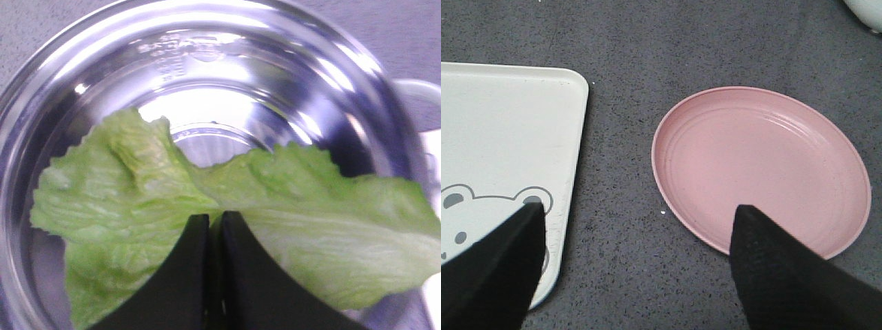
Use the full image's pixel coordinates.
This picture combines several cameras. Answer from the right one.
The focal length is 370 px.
**Before grasping the round pink plate at (762, 165), should you move the gripper right?**
Yes

